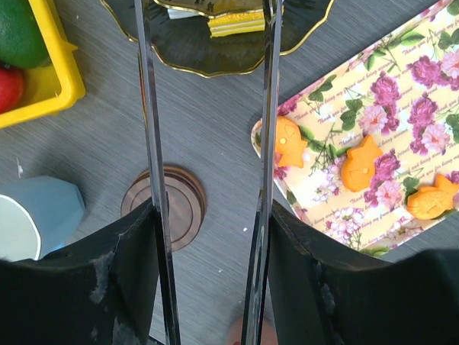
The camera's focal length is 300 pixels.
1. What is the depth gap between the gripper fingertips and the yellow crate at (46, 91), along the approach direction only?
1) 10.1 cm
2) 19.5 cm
2
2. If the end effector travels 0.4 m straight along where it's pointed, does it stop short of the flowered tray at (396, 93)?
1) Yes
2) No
2
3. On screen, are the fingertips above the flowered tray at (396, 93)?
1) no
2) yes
1
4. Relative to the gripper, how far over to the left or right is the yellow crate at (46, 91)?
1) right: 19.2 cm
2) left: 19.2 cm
2
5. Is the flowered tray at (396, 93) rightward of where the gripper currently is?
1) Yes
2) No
1
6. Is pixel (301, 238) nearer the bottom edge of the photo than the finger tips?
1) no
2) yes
2
